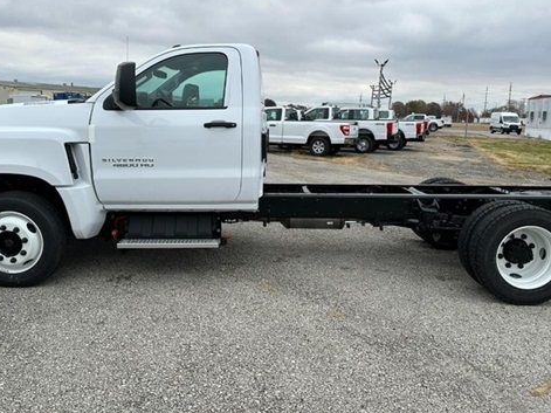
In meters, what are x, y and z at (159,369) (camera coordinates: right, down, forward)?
(-0.74, 1.04, 3.40)

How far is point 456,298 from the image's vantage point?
4753 mm

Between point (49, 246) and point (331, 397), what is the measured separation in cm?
286

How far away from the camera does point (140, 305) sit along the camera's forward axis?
4385 millimetres

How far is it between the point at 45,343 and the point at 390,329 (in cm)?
251

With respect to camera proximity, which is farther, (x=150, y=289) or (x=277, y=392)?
(x=150, y=289)

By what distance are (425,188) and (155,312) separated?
10.9ft

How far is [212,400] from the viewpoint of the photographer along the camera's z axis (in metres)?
3.07

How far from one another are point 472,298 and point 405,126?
77.9 ft

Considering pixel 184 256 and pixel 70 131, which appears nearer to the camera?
pixel 70 131

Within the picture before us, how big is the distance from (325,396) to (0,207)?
3.24m

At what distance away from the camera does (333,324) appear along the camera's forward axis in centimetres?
411

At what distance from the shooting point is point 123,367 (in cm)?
340

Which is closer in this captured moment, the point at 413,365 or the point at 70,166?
the point at 413,365

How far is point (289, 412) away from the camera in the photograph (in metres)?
2.98

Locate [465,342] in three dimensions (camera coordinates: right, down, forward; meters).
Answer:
(1.38, 0.99, 3.89)

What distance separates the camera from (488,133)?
5373 cm

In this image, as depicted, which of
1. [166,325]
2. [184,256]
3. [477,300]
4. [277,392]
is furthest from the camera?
[184,256]

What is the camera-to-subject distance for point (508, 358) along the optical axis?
3.66 meters

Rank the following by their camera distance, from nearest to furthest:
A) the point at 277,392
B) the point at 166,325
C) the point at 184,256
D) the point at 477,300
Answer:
the point at 277,392, the point at 166,325, the point at 477,300, the point at 184,256

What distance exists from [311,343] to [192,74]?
2561mm

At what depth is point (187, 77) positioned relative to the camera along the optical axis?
4680mm

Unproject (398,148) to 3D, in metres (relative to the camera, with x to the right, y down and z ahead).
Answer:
(6.03, -2.88, 25.68)
